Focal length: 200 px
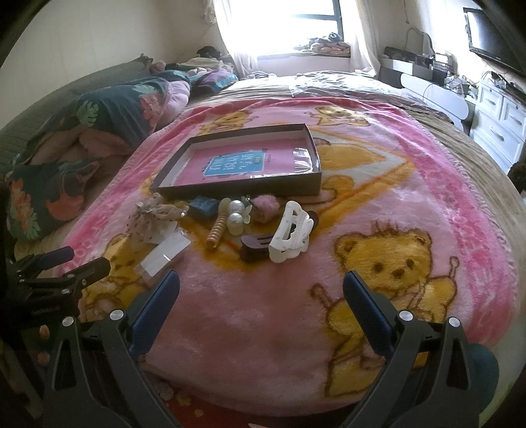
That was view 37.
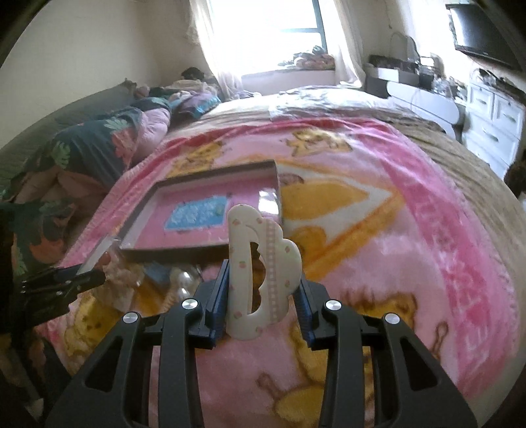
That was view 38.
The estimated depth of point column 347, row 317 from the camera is 6.4 centimeters.
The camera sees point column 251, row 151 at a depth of 56.4 centimeters.
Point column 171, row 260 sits 27.8 centimeters from the camera.
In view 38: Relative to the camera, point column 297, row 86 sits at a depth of 232.9 centimeters.
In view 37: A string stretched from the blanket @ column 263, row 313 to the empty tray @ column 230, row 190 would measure 19.2 centimeters.
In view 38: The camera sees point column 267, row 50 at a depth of 219.7 centimeters.
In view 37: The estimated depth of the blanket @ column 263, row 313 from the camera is 18.9 centimeters.
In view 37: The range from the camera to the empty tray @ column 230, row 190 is 31.2 centimeters.
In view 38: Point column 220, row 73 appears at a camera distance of 214.6 centimeters.
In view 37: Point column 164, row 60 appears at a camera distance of 181.7 centimeters.
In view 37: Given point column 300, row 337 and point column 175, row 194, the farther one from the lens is point column 175, row 194.
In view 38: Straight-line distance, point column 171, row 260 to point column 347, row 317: 27.4 centimeters.
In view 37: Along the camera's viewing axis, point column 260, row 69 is 226.6 centimeters out.
